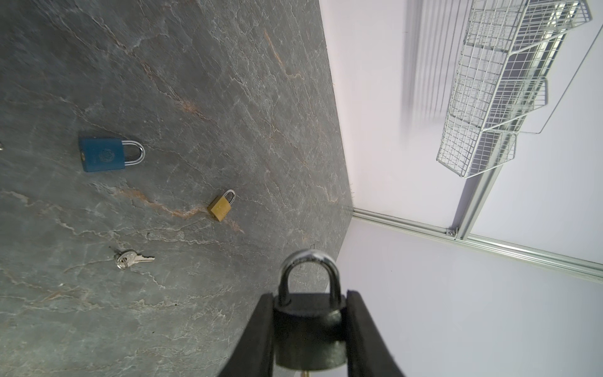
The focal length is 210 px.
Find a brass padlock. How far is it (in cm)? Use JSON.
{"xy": [218, 208], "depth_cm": 27.7}
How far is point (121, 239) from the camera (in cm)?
19.8
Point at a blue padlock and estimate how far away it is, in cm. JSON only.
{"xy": [101, 151], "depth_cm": 16.9}
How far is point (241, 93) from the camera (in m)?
0.29
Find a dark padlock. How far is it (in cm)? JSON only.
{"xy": [308, 316], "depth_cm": 7.7}
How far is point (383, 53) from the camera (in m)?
0.48
